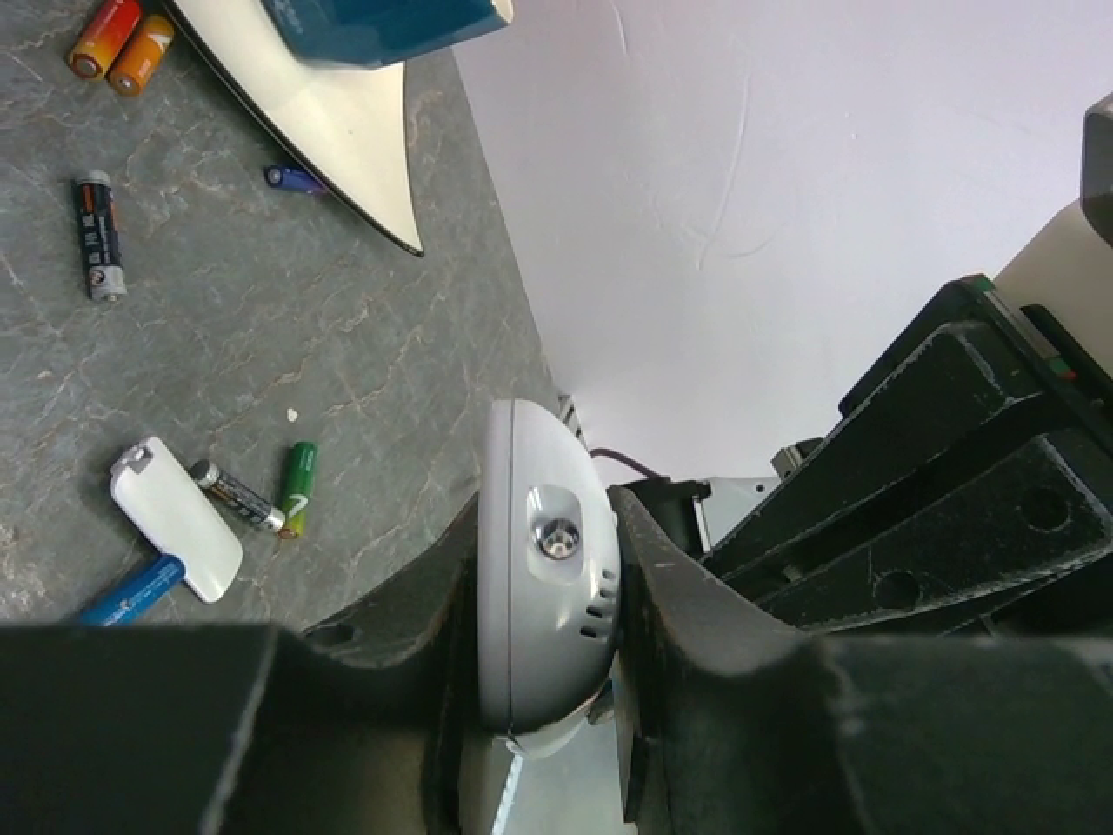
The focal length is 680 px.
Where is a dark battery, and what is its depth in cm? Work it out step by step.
Position in the image: (98, 235)
Endpoints: (89, 173), (108, 301)
Apparent span = √((108 - 89)² + (301 - 173)²) = 129 px
Actual span ≈ 4.2 cm
Distance = focal length × actual span / apparent span = 680 × 4.2 / 129 = 22.1 cm
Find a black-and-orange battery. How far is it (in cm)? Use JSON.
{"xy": [101, 39], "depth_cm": 23.4}
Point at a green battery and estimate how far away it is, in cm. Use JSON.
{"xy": [303, 456], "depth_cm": 29.3}
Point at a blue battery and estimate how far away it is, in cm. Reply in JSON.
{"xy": [287, 178], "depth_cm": 32.9}
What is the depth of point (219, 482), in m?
0.243
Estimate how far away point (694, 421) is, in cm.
80.4
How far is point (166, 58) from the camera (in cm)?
27.6
